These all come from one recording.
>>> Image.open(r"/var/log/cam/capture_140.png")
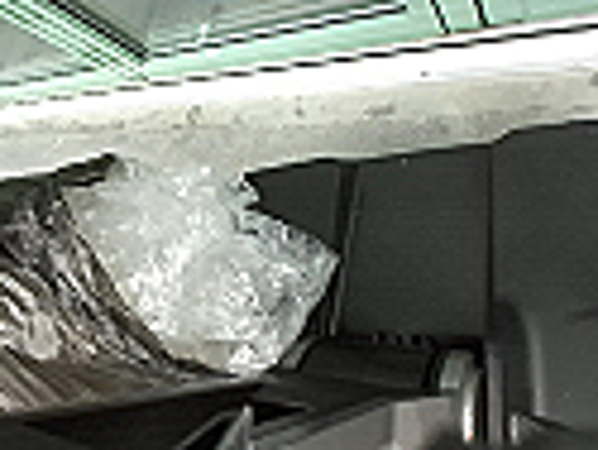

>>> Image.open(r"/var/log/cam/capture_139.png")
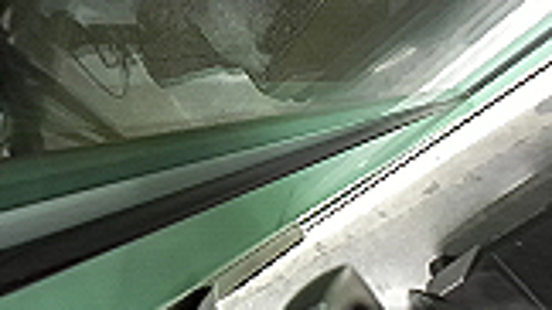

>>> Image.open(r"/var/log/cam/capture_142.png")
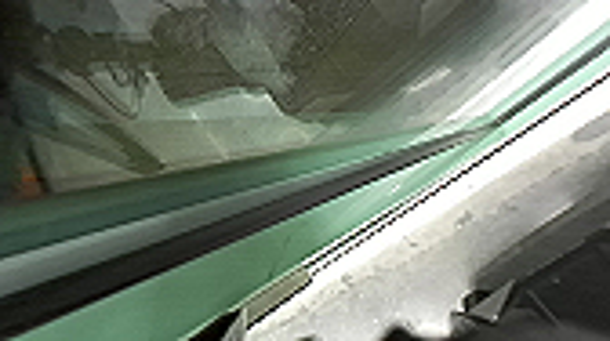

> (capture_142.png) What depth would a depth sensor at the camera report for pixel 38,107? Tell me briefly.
The z-distance from the camera to pixel 38,107 is 117 millimetres.
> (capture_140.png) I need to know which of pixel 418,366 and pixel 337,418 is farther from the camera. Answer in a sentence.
Between pixel 418,366 and pixel 337,418, the object deeper in the scene is pixel 418,366.
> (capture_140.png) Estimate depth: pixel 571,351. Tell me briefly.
The camera depth at pixel 571,351 is 356 millimetres.
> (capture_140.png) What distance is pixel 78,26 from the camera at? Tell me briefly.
The image puts pixel 78,26 at a depth of 1077 millimetres.
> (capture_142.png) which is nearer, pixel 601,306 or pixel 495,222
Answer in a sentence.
Looking at pixel 601,306 and pixel 495,222, the camera sits closer to pixel 601,306.
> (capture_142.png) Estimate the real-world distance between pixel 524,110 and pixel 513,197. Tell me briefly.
The estimated distance from pixel 513,197 to pixel 524,110 is 366 millimetres.
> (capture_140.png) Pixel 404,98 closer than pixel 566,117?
no
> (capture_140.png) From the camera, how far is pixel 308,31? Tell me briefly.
Measured from the camera, pixel 308,31 is 897 millimetres away.
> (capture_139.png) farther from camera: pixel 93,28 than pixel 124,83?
no
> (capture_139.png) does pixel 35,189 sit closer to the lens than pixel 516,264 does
yes
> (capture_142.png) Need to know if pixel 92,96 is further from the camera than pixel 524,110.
no
